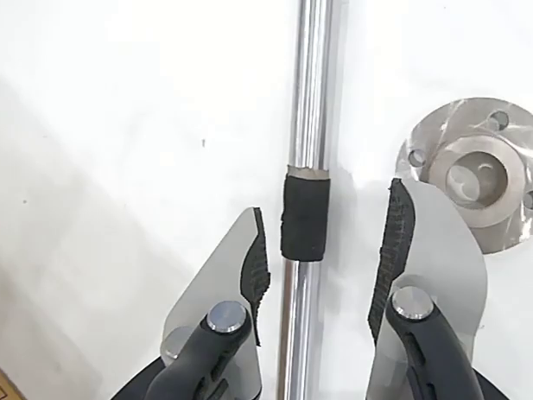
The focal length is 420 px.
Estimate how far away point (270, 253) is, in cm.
18.4
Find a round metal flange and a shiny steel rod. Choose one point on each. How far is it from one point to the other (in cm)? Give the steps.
Round metal flange: at (479, 173), depth ~ 13.7 cm
Shiny steel rod: at (314, 50), depth ~ 15.4 cm
Gap in the image plane ~ 7.3 cm
Depth gap = 15.4 - 13.7 = 1.7 cm
Straight-line distance = sqrt(gap in the image plane**2 + depth gap**2) = sqrt(7.3**2 + 1.7**2) = 7.5 cm
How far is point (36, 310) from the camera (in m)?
0.238
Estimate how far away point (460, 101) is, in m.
0.145
